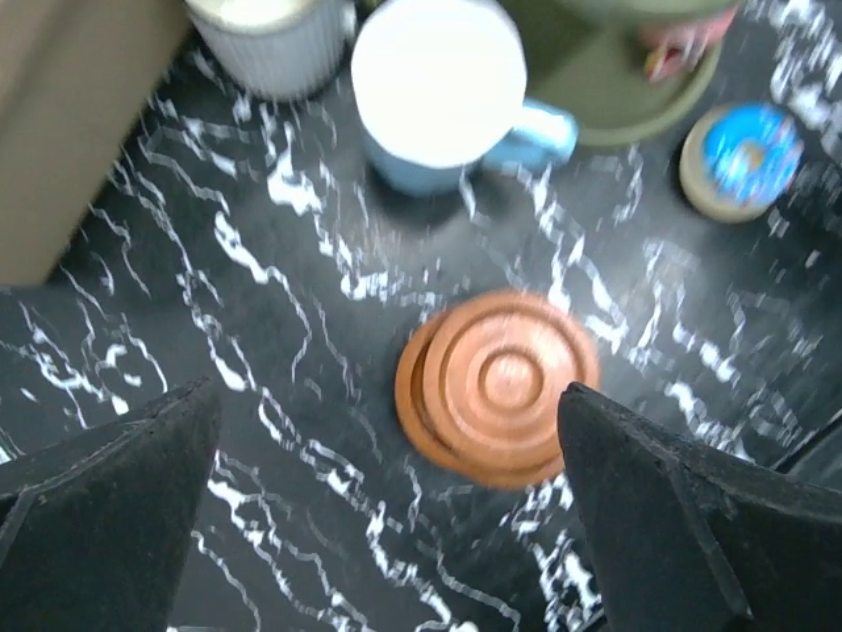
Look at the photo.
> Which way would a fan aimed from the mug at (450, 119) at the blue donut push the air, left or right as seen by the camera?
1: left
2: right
2: right
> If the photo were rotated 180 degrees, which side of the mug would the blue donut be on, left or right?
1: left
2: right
1: left
